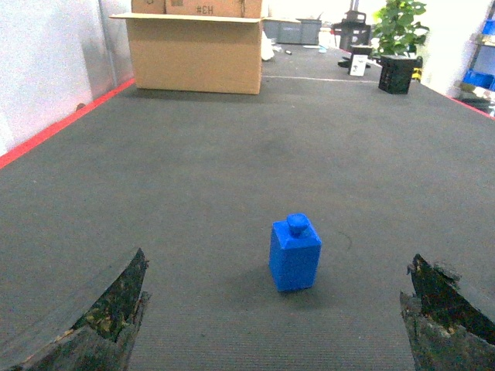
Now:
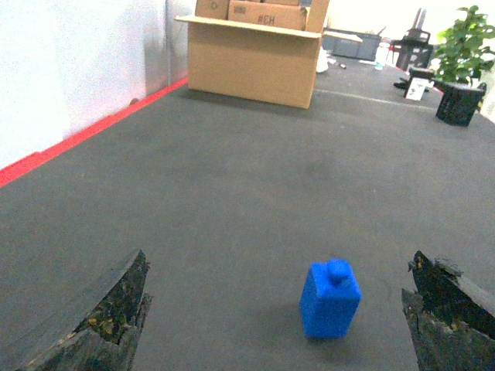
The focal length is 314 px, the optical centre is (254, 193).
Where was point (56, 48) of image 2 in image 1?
out of view
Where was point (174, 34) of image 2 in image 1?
[113, 34]
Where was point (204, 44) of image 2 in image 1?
[145, 41]
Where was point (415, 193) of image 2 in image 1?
[366, 156]
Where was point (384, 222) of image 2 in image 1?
[340, 185]
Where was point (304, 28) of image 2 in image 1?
[243, 15]
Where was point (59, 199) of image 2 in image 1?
[12, 208]
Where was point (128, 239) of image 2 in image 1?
[92, 234]
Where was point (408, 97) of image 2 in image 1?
[352, 74]
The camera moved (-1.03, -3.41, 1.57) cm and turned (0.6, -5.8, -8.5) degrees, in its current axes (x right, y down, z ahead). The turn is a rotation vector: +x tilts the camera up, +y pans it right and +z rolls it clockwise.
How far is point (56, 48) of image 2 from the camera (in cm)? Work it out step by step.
Same point in image 1: out of view, so can't triangulate
Depth by eye ≈ 64.7 cm
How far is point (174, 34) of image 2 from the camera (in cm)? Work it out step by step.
Same point in image 1: (113, 34)
Lens distortion: small
With the camera's turn undone = (113, 34) rotated by (-0.6, 5.8, 8.5) degrees = (174, 28)
Shift in y = 28 - 34 = -6 px, too small to triangulate
Depth by eye ≈ 118.6 cm
